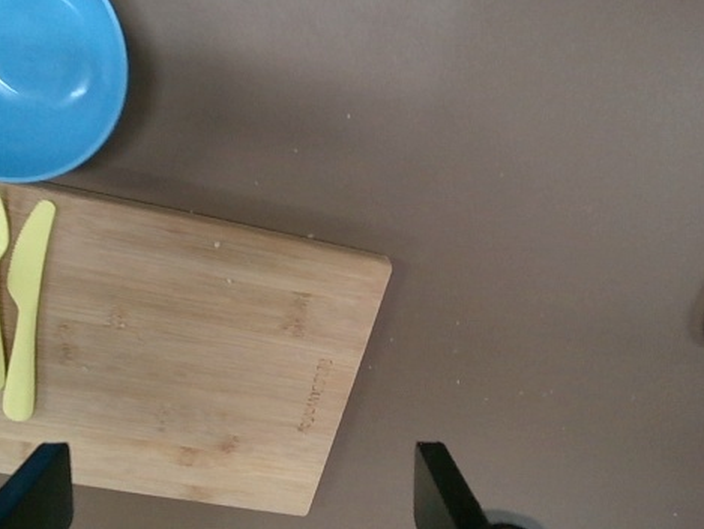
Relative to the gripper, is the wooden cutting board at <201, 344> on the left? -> yes
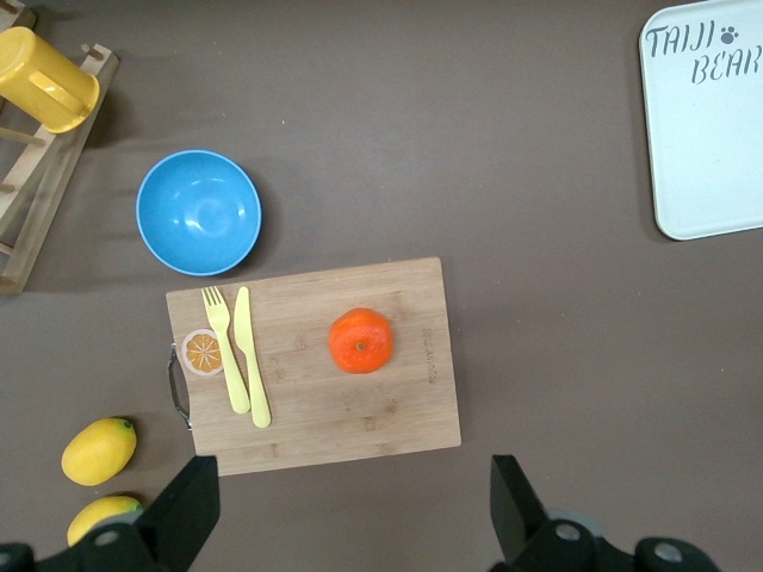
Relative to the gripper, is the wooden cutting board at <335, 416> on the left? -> yes
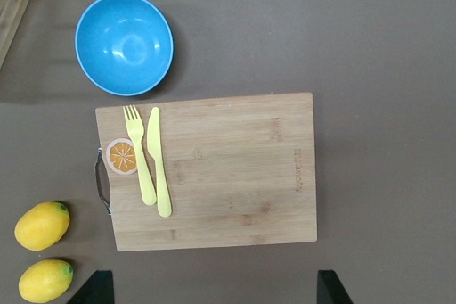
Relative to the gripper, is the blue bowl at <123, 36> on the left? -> yes
